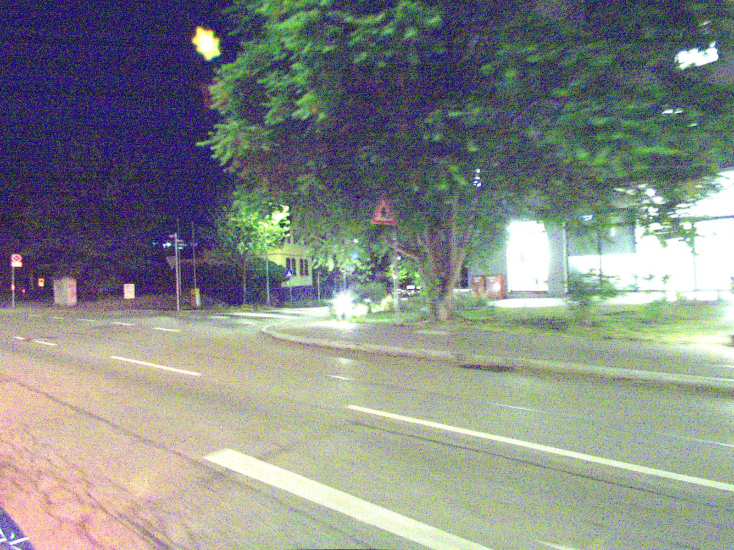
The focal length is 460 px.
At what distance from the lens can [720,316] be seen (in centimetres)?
1181

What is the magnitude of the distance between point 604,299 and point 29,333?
15.7 meters

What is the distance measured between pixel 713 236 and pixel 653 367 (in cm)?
462

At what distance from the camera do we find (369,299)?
20.0 metres

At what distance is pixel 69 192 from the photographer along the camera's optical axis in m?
27.8

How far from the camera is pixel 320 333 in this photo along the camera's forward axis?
1097cm

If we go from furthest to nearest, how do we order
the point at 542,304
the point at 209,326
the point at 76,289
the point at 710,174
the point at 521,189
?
the point at 76,289 > the point at 542,304 > the point at 209,326 > the point at 710,174 > the point at 521,189

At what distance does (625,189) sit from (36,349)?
13968 mm

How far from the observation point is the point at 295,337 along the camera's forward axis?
35.2 feet

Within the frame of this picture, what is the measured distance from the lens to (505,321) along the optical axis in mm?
12391

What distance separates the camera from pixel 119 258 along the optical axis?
106ft

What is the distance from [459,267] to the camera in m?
11.5

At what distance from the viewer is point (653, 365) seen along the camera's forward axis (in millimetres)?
6677

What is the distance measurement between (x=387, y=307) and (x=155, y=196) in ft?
63.4

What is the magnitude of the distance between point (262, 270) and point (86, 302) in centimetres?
1381

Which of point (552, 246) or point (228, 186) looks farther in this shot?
point (228, 186)

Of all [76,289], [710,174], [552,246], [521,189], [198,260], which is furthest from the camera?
[198,260]

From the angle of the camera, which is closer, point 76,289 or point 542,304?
point 542,304

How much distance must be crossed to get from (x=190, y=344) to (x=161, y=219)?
878 inches

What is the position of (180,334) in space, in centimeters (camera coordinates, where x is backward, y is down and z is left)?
(-1276, 165, 529)

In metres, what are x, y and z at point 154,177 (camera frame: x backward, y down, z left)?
(-29.54, -6.29, 14.00)

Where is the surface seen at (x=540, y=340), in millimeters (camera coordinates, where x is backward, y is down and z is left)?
(-8847, 1209, -3267)

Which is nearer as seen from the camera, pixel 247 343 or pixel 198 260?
pixel 247 343
